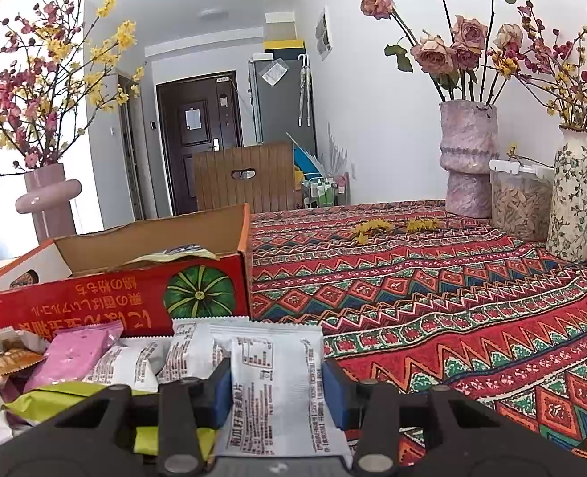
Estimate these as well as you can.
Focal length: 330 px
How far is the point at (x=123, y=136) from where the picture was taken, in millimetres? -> Approximately 3248 millimetres
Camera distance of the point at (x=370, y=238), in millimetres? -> Approximately 496 millimetres
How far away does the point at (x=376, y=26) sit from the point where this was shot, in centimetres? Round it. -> Approximately 126 centimetres
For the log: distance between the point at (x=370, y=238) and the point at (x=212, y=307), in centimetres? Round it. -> Approximately 31 centimetres
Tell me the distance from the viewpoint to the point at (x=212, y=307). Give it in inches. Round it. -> Approximately 10 inches
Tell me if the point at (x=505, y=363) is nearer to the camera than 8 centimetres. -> No
